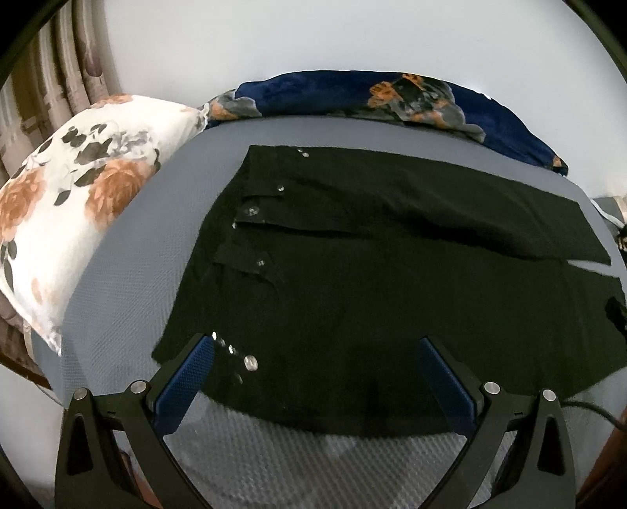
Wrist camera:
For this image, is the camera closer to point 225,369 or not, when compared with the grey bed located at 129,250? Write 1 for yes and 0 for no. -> 1
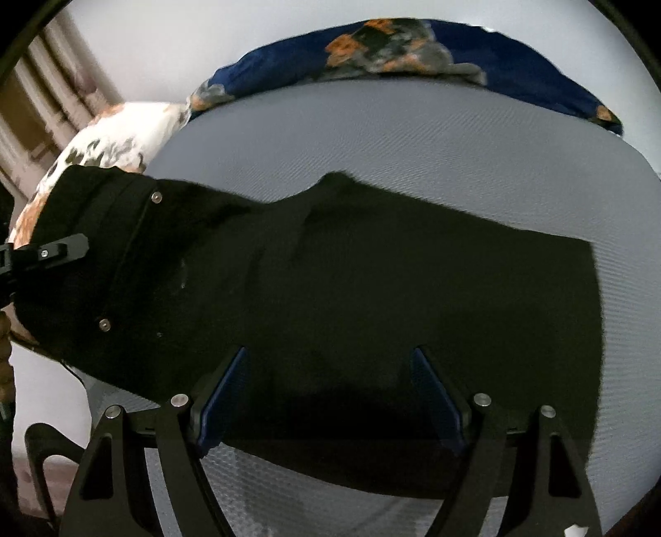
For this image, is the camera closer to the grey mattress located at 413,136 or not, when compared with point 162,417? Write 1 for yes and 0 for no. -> 0
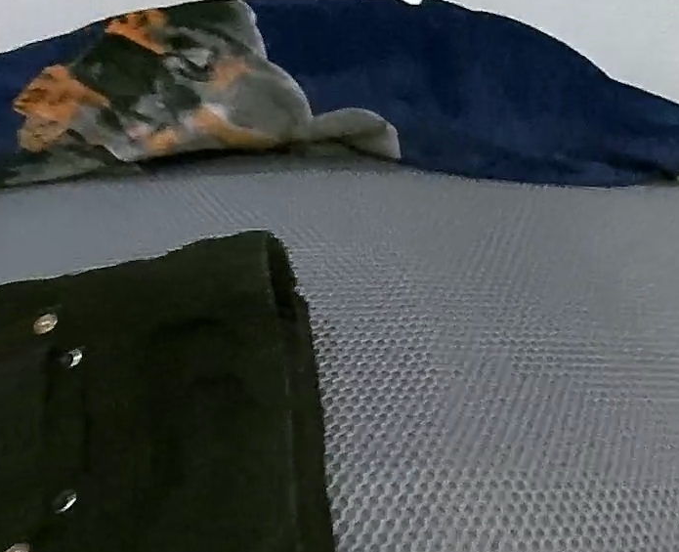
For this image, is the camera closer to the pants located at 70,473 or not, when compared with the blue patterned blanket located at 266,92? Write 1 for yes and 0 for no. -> 1
